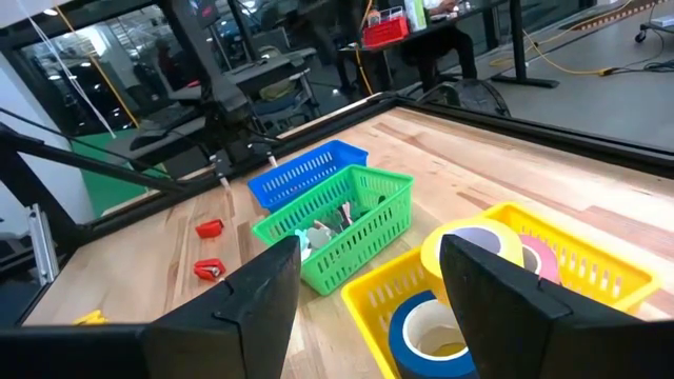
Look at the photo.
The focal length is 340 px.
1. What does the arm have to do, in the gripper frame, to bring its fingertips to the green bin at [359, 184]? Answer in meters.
0.009 m right, 0.089 m down, 0.309 m forward
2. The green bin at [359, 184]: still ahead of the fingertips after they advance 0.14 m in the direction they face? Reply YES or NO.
YES
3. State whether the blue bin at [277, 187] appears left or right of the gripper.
Left
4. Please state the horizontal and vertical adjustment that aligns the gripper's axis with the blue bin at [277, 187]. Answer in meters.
0.111 m left, 0.122 m down
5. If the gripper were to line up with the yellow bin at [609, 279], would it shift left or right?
Right
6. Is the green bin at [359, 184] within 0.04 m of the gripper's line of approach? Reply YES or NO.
NO
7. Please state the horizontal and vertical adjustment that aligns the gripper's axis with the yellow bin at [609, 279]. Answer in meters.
0.148 m right, 0.065 m down
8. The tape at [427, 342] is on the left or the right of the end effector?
Right
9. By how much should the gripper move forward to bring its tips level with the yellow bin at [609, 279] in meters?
About 0.075 m
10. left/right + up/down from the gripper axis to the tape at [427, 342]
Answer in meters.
0.042 m right, 0.110 m down
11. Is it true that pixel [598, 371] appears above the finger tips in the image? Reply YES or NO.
NO
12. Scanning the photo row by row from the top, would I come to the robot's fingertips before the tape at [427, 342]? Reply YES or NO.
YES
